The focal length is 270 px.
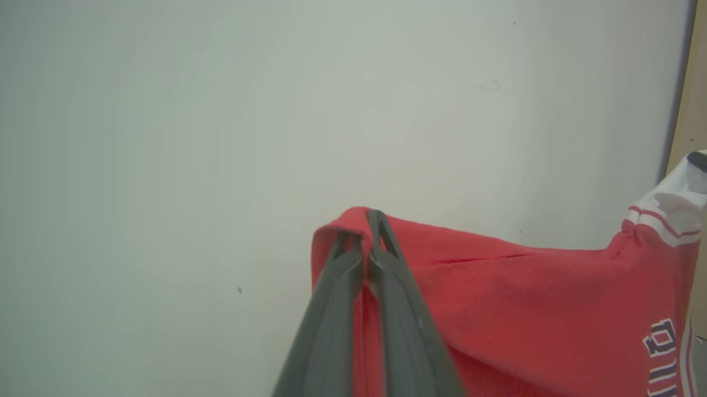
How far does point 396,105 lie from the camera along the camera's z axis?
1.477ft

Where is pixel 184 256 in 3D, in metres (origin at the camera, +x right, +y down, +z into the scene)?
(-0.199, 0.054, 0.307)

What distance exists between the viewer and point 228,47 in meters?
0.339

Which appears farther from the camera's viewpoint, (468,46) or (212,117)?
(468,46)

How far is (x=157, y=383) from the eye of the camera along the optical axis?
1.021ft

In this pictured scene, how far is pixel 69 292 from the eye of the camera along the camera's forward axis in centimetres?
26.0

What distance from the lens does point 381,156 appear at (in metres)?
0.448

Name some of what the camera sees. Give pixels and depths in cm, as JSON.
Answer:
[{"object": "pale plain wall", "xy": [221, 138], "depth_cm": 30.6}]

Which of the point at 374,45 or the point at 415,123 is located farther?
the point at 415,123

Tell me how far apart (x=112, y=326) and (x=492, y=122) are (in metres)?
0.701

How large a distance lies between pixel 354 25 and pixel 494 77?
0.310m

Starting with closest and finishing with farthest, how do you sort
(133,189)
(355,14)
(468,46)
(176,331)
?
(133,189) < (176,331) < (355,14) < (468,46)

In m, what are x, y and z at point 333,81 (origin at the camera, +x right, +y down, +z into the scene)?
(-0.032, -0.197, 0.407)

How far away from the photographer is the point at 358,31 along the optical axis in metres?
0.418

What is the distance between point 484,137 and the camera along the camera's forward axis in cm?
56.5

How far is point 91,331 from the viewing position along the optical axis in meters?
0.273

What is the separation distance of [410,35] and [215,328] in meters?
0.541

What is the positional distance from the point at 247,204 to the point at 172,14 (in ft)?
0.817
